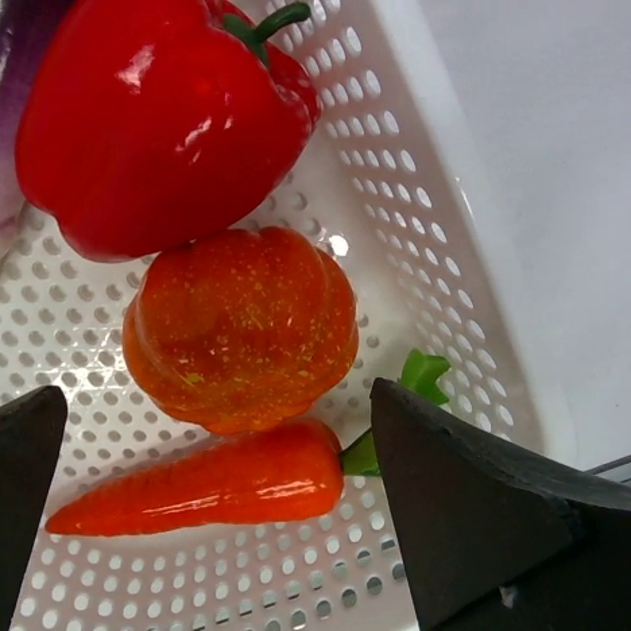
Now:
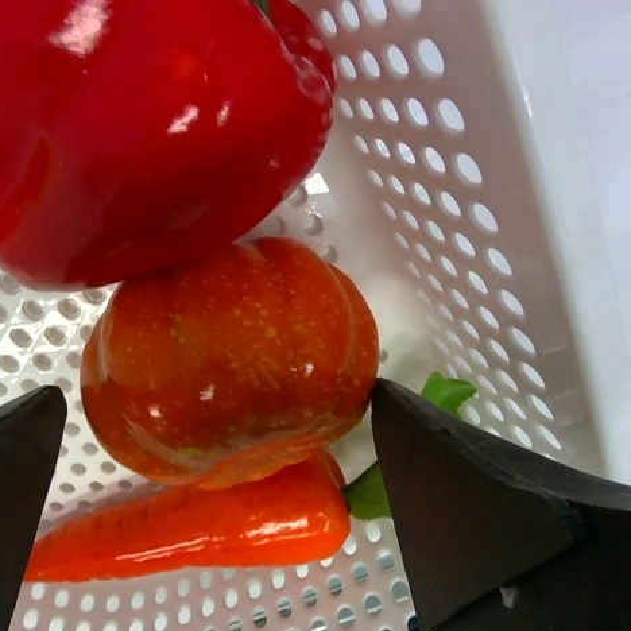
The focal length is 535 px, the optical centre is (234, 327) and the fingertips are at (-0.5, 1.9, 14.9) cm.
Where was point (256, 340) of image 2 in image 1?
[245, 291]
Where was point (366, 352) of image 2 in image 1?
[339, 313]
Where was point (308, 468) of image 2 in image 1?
[307, 431]
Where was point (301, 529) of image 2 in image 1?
[301, 486]
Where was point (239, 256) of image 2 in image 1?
[242, 235]
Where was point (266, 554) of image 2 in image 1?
[271, 510]
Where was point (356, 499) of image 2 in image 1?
[349, 461]
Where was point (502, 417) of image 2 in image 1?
[471, 408]
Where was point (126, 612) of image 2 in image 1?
[149, 573]
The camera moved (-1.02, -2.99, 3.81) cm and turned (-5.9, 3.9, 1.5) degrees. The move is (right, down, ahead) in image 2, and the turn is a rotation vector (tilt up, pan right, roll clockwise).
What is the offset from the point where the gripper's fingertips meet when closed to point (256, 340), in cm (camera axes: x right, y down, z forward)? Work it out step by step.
Match in image 1: (245, 291)
Lens distortion: small
Corrected for the turn = (245, 291) rotated by (5.9, -3.9, -1.5) degrees = (207, 235)
Disparity in y = 235 − 340 = -105 px
Pixels from centre = 235 − 327 = -92 px
Depth = (focal length × move down − pixels from centre × move ahead) ÷ disparity = (535 × (-2.99) − (-92) × 3.81) ÷ (-105) = (-1599.65 − (-350.52)) ÷ (-105) = -1249.13 ÷ (-105) = 11.9 cm
Right of the camera = (x − centre x) × depth ÷ focal length = (256 − 234) × 11.9 ÷ 535 = 0.5 cm
Down from the camera = (y − centre y) × depth ÷ focal length = (340 − 327) × 11.9 ÷ 535 = 0.3 cm
Offset = (right, down, depth) − fingertips = (0.5, 0.3, 11.9) − (-0.5, 1.9, 14.9) = (1.0, -1.6, -3.0) cm
Between the fingers? no
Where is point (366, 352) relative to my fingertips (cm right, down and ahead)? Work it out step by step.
Match in image 1: (339, 313)
Lens distortion: small
Corrected for the turn = (339, 313) rotated by (5.9, -3.9, -1.5) degrees = (301, 256)
Disparity in y = 256 − 352 = -96 px
Pixels from centre = 256 − 327 = -71 px
Depth = (focal length × move down − pixels from centre × move ahead) ÷ disparity = (535 × (-2.99) − (-71) × 3.81) ÷ (-96) = (-1599.65 − (-270.51)) ÷ (-96) = -1329.14 ÷ (-96) = 13.8 cm
Right of the camera = (x − centre x) × depth ÷ focal length = (366 − 234) × 13.8 ÷ 535 = 3.4 cm
Down from the camera = (y − centre y) × depth ÷ focal length = (352 − 327) × 13.8 ÷ 535 = 0.6 cm
Offset = (right, down, depth) − fingertips = (3.4, 0.6, 13.8) − (-0.5, 1.9, 14.9) = (3.9, -1.3, -1.1) cm
Between the fingers? maybe
